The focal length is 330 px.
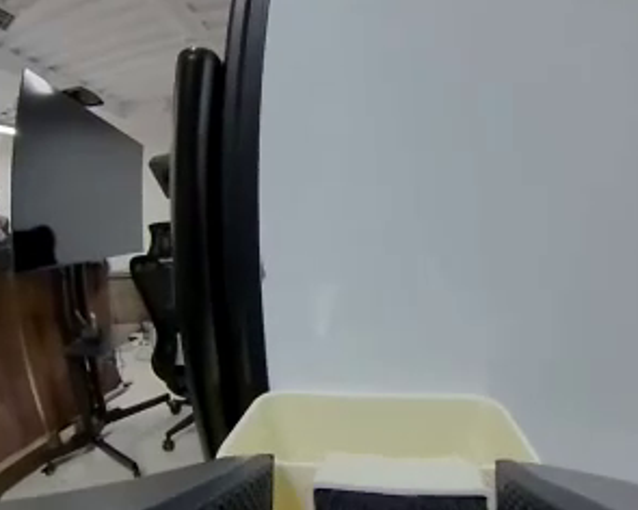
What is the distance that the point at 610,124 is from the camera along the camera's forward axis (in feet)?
0.403

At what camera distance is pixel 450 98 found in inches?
5.45

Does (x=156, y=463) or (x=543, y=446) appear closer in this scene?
(x=543, y=446)

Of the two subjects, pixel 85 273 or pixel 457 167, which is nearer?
pixel 457 167

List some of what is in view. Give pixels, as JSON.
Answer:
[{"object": "box", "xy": [370, 424]}]

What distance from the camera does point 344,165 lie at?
14.9 centimetres

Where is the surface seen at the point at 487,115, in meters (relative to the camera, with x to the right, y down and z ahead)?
(0.076, -0.068, 0.136)

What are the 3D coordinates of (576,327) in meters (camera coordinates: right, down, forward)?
(0.130, 0.035, 0.131)

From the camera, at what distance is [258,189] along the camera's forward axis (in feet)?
0.511

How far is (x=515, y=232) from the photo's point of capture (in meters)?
0.136

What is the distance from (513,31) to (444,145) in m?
0.075

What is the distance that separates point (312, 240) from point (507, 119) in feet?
0.359

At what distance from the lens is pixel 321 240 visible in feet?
0.499

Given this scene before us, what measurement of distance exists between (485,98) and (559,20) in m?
0.069

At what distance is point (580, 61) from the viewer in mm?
124

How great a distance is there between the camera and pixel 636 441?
0.122 meters

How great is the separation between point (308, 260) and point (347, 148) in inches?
2.16

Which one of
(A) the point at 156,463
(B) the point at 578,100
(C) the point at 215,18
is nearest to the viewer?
(B) the point at 578,100
